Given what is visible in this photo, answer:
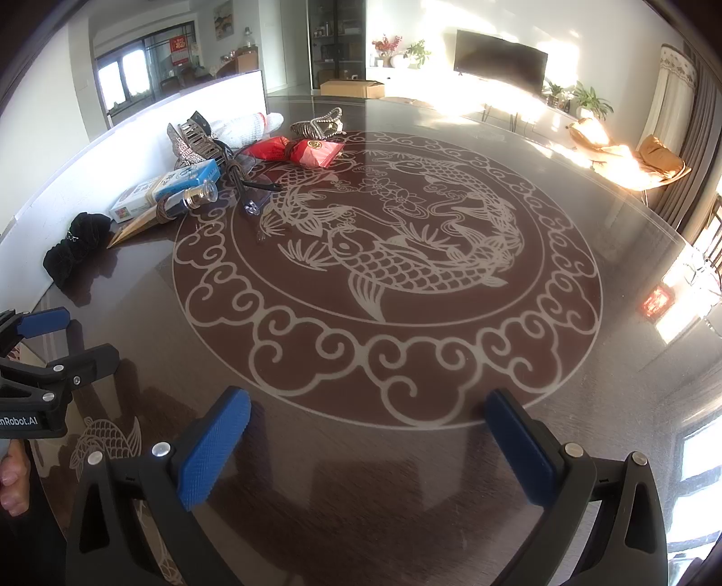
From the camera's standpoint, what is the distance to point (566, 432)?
0.322 feet

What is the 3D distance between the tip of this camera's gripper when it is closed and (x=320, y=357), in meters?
0.026

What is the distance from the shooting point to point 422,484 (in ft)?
0.301

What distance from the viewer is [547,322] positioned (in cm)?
13.6

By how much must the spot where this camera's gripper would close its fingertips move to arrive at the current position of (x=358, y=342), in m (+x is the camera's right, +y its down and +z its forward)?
(-0.004, -0.021, 0.001)

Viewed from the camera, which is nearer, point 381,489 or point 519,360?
point 381,489

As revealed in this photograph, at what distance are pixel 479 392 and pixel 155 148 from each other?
426 millimetres

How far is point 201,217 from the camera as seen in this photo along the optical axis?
19.9cm

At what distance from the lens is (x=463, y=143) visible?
0.295 m

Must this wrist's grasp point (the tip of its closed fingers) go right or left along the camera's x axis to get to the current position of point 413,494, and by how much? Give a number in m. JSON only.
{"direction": "right", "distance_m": 0.018}

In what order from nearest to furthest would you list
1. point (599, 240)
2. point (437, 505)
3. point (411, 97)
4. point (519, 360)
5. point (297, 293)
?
1. point (437, 505)
2. point (519, 360)
3. point (297, 293)
4. point (599, 240)
5. point (411, 97)

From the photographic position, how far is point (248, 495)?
0.285 ft

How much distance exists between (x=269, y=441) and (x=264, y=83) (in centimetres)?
47.4

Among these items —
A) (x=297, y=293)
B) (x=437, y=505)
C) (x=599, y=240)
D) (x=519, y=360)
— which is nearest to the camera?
(x=437, y=505)

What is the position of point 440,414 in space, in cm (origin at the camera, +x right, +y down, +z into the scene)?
(3.2, 4.5, 10.9)

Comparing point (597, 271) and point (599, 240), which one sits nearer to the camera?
point (597, 271)

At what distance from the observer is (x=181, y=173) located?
20.4 cm

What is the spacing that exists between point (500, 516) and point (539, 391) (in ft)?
0.206

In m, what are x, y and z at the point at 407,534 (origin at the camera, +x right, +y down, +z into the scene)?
(0.016, 0.086, 0.079)

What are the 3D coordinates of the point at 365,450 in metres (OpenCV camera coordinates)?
(0.000, 0.056, 0.101)

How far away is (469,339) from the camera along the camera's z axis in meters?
0.131

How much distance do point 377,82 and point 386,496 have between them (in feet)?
10.590

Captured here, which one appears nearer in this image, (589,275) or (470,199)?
(589,275)

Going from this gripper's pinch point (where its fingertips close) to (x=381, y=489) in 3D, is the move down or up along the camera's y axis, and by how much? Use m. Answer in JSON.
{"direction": "down", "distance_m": 0.033}

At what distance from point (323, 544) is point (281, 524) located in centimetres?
1.8

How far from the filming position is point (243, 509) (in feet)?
0.272

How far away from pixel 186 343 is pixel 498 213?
23.7 cm
